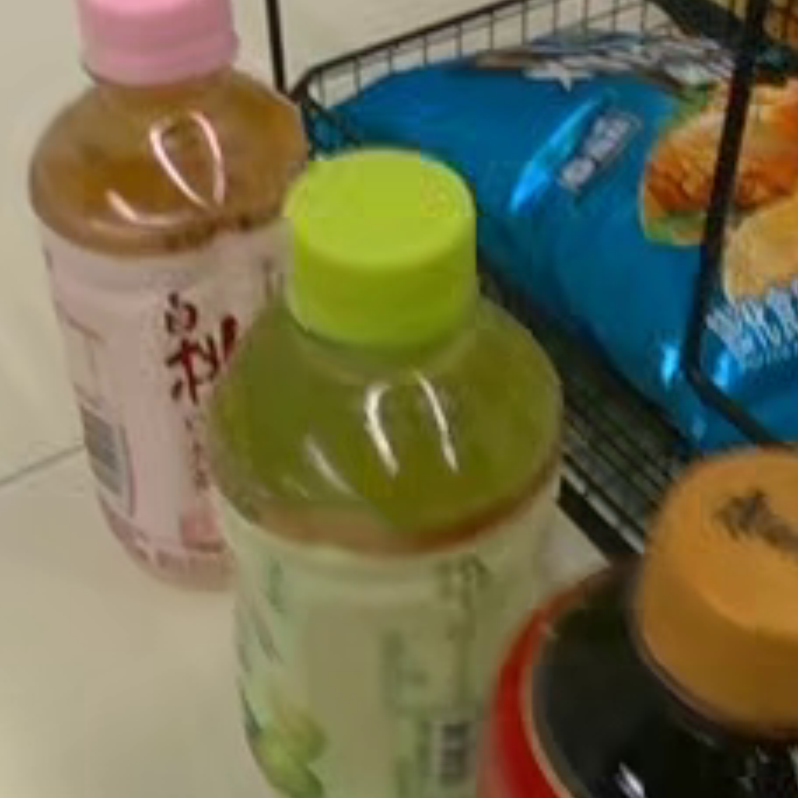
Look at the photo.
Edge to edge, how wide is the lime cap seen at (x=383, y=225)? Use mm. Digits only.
27
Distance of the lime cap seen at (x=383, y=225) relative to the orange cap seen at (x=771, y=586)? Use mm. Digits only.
79
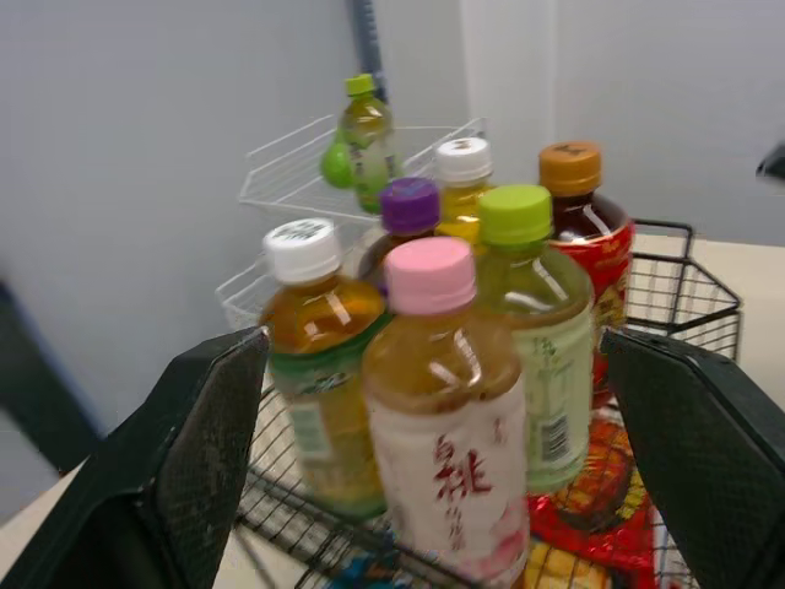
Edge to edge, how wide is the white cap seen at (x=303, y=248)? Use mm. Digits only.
29
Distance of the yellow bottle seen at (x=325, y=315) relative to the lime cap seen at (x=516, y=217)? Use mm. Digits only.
88
